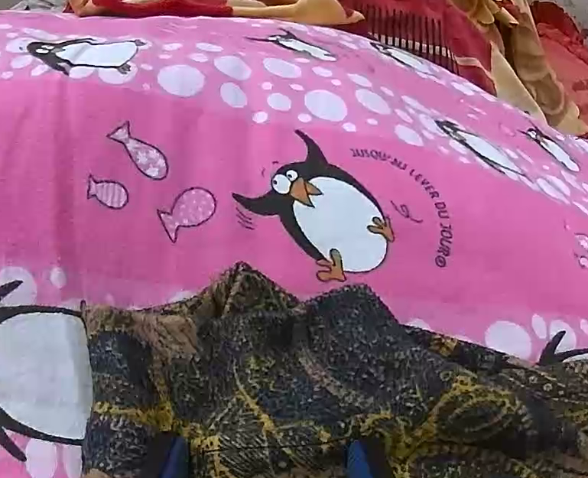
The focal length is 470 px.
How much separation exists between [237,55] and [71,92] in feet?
0.283

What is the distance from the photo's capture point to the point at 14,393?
0.355 ft

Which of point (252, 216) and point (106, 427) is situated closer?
point (106, 427)

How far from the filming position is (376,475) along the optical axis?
0.087 meters

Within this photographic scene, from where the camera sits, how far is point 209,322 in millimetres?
128

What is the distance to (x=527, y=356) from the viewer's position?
5.71 inches

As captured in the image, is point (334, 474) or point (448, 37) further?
point (448, 37)

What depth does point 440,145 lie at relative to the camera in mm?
204

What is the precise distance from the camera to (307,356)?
0.121 metres

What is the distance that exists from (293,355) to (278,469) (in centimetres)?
3.2

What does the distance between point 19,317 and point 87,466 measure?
49 millimetres

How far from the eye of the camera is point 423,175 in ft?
0.588

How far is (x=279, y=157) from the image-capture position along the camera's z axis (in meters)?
0.169

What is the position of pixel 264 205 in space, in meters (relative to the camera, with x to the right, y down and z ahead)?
(-0.010, -0.011, 0.157)

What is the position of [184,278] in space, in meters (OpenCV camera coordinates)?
(-0.033, 0.011, 0.138)

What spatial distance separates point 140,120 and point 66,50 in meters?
0.061

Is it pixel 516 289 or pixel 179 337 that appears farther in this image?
pixel 516 289

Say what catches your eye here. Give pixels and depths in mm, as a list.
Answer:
- pink penguin bedspread [1,181]: 133 mm
